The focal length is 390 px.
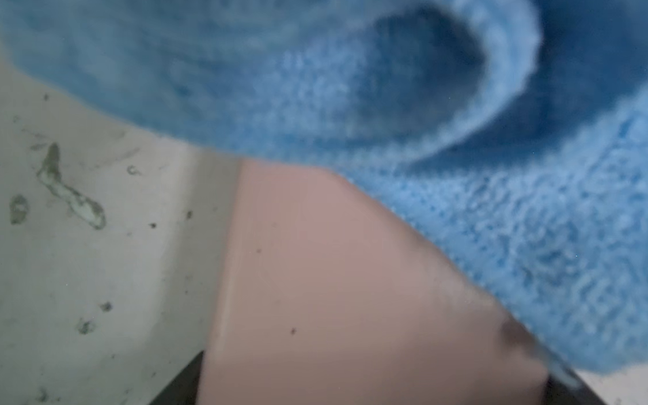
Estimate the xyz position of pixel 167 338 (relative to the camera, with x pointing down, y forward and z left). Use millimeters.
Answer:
(30, 106, 37)

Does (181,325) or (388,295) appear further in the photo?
(181,325)

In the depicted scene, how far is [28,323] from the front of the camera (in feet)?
0.347

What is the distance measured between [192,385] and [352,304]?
0.140 ft

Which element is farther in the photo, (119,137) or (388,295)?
(119,137)

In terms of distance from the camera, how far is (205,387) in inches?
3.17

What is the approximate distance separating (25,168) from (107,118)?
0.021 m

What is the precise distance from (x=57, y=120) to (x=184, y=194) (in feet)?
0.109

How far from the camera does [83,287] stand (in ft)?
0.344

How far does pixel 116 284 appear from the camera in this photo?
0.105 meters

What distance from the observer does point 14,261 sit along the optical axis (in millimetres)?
104

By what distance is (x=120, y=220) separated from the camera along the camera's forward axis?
0.103 m

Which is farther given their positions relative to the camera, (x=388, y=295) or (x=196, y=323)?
(x=196, y=323)

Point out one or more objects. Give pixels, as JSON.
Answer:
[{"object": "pink eyeglass case", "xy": [356, 354]}]

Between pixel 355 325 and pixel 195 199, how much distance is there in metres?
0.051

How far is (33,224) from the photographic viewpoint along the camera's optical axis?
103 mm

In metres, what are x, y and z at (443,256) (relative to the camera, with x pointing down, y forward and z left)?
(0.009, 0.074, -0.023)

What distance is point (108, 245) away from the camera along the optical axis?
104mm
